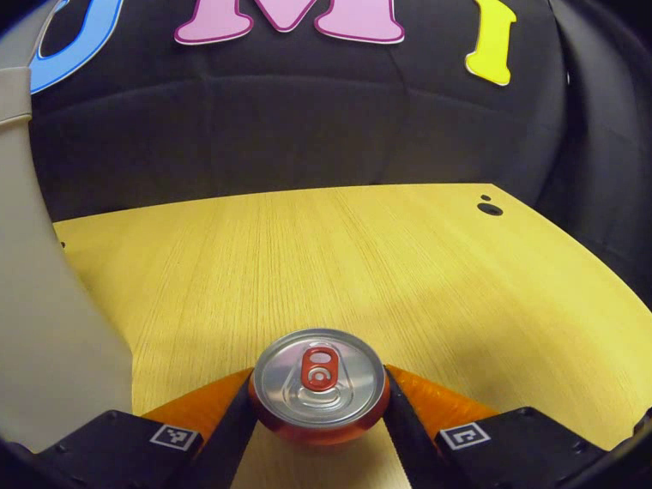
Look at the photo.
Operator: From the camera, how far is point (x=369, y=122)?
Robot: That's 437 millimetres.
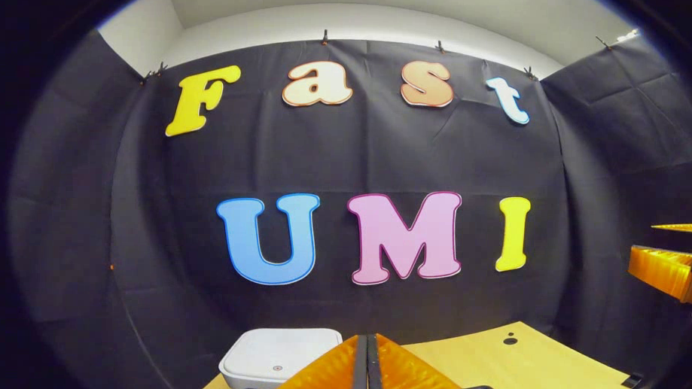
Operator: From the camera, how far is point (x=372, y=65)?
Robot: That's 774 millimetres.
